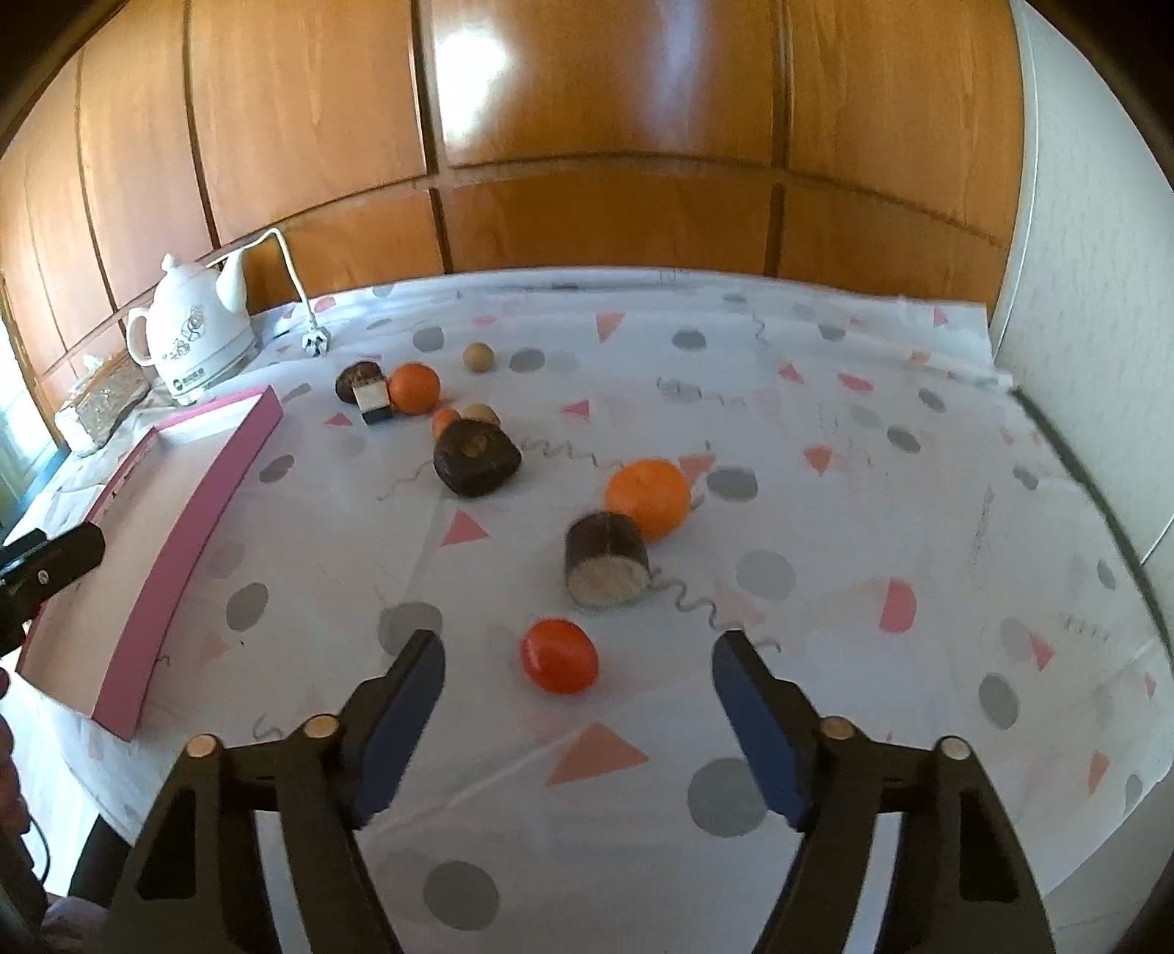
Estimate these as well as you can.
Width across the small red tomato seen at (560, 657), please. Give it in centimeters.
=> approx. 2.8 centimeters
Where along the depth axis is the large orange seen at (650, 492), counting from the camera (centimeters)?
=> approx. 20.2 centimeters
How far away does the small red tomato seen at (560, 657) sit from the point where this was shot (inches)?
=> approx. 6.1 inches
